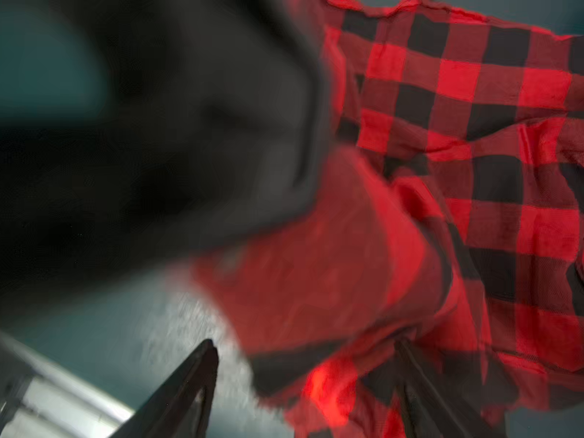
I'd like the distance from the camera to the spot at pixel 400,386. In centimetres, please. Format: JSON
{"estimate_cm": 9.1}
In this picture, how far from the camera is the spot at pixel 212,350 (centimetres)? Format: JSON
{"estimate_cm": 8.5}
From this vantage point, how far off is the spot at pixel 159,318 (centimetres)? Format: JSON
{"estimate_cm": 26.6}
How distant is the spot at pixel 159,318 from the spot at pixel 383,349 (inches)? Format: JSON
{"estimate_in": 9.3}
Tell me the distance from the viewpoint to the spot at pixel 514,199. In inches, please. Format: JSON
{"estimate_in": 9.0}
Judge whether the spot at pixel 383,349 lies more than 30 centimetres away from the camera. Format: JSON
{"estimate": false}
